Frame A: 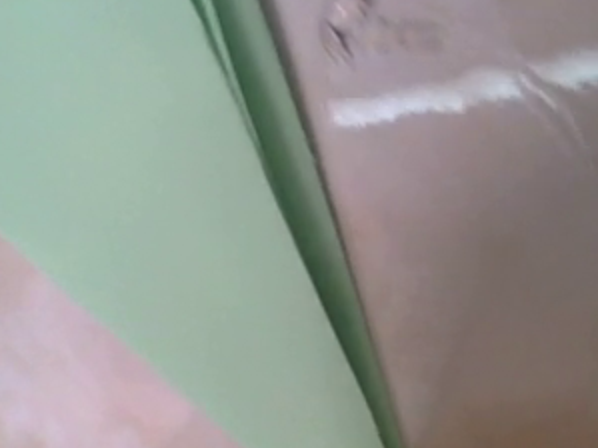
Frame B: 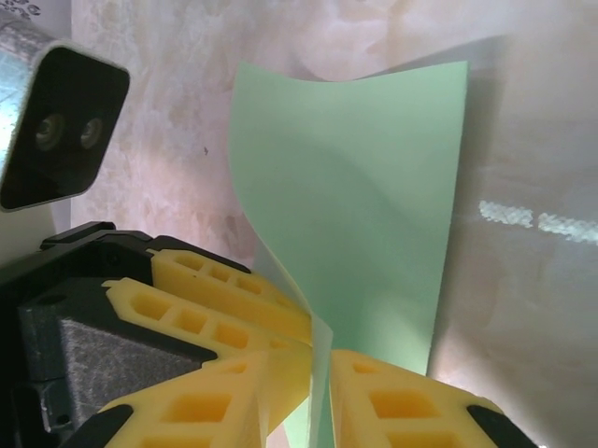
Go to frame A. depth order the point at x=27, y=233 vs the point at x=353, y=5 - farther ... The point at x=27, y=233.
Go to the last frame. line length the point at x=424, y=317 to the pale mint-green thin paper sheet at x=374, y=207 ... 37 millimetres.
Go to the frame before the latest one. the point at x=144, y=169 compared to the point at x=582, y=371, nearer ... The point at x=582, y=371.
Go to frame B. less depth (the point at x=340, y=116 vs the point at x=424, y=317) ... The point at x=424, y=317.
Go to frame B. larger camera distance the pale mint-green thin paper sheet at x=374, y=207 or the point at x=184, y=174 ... The point at x=184, y=174.
